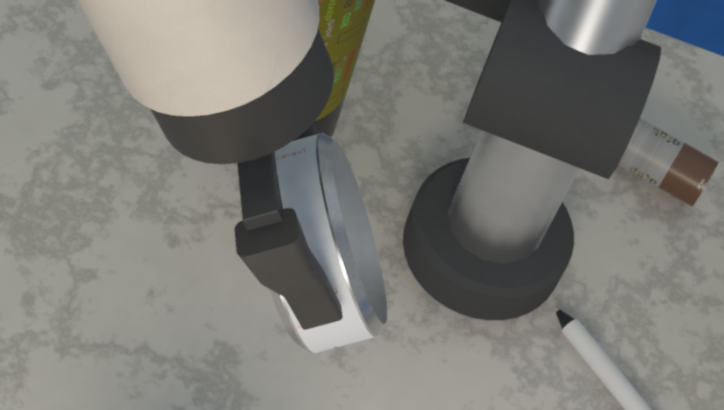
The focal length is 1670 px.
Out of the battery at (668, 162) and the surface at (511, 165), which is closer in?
the surface at (511, 165)
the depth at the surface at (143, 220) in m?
0.981m
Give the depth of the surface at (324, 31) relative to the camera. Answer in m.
0.920m
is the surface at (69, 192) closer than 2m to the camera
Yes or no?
yes
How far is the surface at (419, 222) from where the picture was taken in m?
0.977m
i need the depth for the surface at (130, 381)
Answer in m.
0.921m
